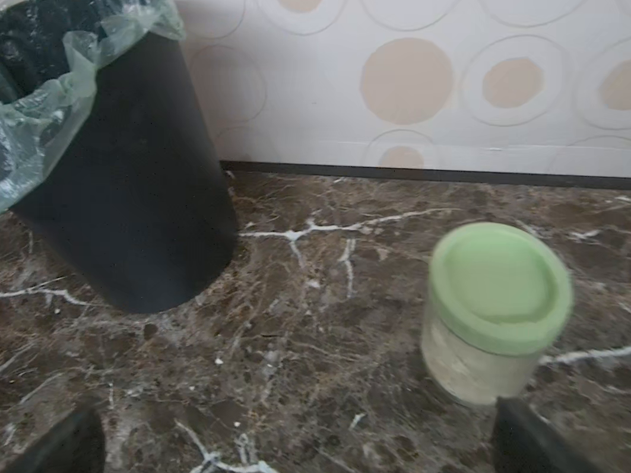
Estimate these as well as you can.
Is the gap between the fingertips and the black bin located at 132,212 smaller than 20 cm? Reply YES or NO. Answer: NO
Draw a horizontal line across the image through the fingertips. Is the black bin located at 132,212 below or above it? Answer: above
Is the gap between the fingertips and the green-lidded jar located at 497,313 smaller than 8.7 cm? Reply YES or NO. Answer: NO
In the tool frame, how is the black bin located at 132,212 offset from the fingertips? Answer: 14.1 cm to the left, 7.2 cm down, 22.9 cm forward
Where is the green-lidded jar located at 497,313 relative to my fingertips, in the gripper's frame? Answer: 11.6 cm to the right, 7.5 cm down, 12.0 cm forward
